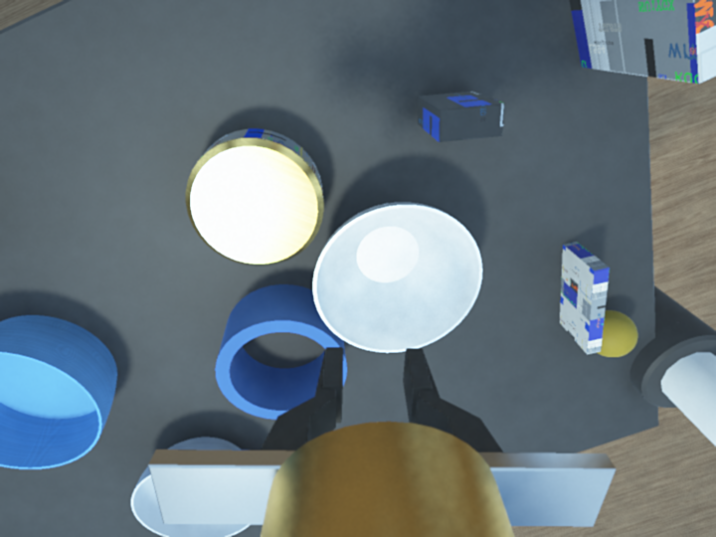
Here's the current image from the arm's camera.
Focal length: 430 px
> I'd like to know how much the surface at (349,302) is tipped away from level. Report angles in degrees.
49 degrees
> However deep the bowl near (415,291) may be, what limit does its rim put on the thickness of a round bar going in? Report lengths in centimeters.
11 centimetres
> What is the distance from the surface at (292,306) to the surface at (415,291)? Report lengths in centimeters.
10 centimetres
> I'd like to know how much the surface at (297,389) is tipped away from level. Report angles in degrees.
90 degrees
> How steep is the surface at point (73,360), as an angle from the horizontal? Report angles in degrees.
86 degrees
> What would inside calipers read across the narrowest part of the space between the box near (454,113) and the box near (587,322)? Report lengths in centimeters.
13 centimetres
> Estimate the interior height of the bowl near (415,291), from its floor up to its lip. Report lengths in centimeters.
4 centimetres
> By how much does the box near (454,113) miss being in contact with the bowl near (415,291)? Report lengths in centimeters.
4 centimetres
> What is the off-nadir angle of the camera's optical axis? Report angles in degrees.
30 degrees
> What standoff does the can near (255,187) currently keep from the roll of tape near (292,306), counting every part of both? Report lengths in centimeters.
3 centimetres
